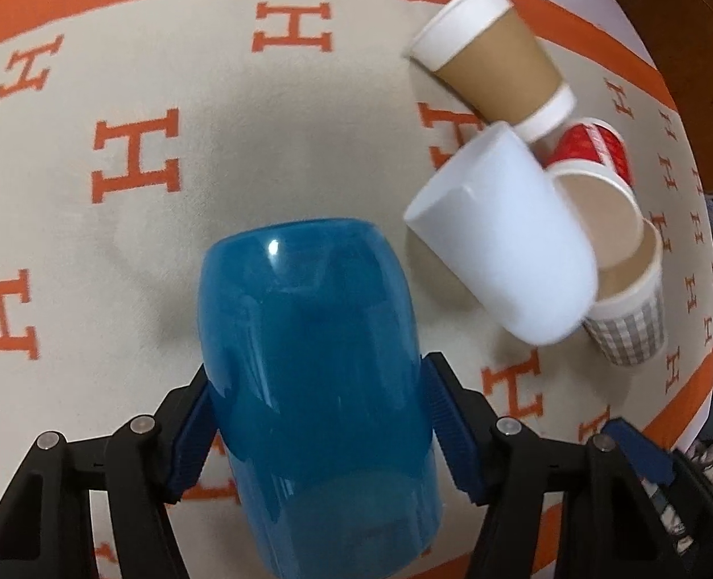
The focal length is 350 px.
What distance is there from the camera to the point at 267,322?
0.087 meters

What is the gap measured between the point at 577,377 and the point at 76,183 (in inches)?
12.79

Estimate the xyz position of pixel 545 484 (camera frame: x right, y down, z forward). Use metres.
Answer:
(0.041, 0.042, 0.058)

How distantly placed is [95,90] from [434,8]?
0.781 ft

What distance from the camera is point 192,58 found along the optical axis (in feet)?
0.473

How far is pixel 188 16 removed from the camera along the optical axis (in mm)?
143

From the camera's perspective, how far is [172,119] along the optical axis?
0.141 metres

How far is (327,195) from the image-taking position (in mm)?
162

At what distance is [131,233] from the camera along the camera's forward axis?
13.4cm

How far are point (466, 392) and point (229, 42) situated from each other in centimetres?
20.4

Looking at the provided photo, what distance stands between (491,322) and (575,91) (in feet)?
0.786

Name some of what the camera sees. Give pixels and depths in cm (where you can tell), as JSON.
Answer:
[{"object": "brown paper cup", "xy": [493, 57], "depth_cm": 14.1}, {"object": "blue plastic cup", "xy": [314, 394], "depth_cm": 8.8}, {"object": "white cup", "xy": [509, 251], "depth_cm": 13.3}, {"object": "red cup", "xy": [594, 152], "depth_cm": 14.8}, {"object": "grey checked cup", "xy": [629, 324]}]

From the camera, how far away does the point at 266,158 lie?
15.4cm

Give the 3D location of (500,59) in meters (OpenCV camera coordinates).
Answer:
(0.077, -0.116, 0.141)

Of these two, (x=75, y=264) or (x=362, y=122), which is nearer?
(x=75, y=264)

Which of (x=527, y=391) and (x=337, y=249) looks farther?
(x=527, y=391)

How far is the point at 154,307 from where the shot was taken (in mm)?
136

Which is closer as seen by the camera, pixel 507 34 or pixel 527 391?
pixel 507 34
